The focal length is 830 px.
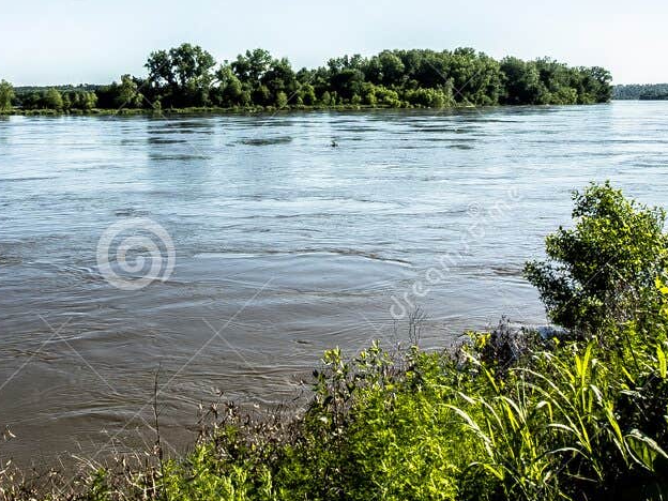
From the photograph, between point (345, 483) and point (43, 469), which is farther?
point (43, 469)

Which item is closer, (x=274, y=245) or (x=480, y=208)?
(x=274, y=245)

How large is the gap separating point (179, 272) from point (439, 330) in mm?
5700

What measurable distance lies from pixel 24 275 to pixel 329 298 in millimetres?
5826

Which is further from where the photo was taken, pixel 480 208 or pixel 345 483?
pixel 480 208

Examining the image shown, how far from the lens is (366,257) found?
55.5 ft

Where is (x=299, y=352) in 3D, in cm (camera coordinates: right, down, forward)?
(-47, 127, 1102)

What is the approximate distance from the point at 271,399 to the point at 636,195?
19.1m

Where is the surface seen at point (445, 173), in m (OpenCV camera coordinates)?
(4.36, -3.09, 32.60)

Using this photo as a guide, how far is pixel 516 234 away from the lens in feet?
63.1

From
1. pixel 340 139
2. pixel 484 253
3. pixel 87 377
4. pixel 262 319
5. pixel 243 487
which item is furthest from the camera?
pixel 340 139

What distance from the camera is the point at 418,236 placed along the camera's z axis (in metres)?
19.3

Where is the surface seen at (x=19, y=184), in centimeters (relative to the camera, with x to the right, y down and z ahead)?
(-1133, -239, 2920)

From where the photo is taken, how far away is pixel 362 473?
481cm

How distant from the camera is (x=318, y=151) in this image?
4415 cm

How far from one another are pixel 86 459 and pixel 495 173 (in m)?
27.2

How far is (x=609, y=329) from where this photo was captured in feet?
29.4

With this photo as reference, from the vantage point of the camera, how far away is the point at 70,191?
90.6 ft

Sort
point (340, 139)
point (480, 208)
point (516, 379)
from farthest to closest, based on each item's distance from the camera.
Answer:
point (340, 139), point (480, 208), point (516, 379)

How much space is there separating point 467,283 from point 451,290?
0.65m

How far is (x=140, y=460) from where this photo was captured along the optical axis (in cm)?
718

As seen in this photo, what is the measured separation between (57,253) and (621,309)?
11.8m

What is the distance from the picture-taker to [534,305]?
1307 centimetres
